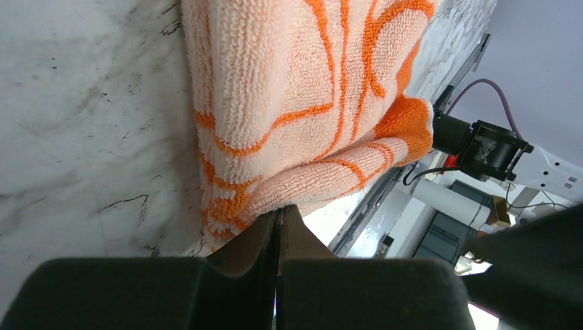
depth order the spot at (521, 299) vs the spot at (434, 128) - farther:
the spot at (434, 128)
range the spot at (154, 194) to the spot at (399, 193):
0.631m
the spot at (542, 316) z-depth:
0.157m
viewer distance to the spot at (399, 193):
0.664m
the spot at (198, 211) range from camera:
0.124m
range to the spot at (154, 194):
0.101m
